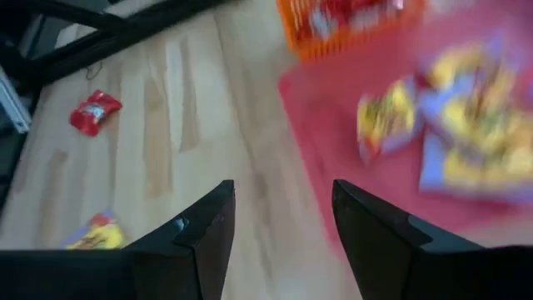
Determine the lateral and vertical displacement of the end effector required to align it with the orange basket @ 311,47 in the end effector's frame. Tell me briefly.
It needs 4.8 cm to the right and 5.5 cm up.
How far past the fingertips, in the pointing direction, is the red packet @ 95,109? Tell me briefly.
33.0 cm more.
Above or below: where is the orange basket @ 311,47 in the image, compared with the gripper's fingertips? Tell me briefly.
In the image, the orange basket @ 311,47 is above the gripper's fingertips.
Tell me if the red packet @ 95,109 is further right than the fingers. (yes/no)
no
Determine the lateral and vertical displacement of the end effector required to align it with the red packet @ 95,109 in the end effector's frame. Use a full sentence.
The gripper should go 28.6 cm to the left and 3.9 cm down.
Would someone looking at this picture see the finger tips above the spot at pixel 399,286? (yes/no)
Yes.
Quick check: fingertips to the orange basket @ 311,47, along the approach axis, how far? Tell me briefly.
27.2 cm along the approach axis.
